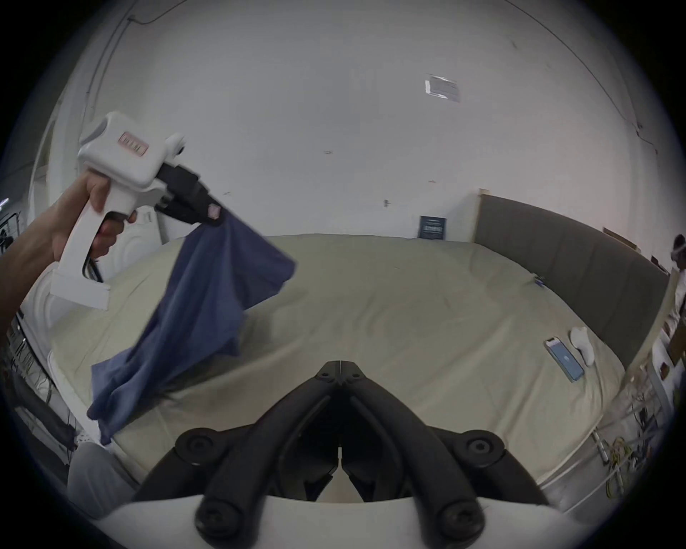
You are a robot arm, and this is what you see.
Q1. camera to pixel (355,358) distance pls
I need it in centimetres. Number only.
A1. 34.5

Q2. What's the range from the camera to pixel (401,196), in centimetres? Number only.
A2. 108.2

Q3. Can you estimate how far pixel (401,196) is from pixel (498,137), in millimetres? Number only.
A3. 837

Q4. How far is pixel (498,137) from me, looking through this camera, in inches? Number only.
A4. 33.6

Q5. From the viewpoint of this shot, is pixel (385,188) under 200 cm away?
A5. yes

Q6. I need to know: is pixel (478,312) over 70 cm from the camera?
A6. no

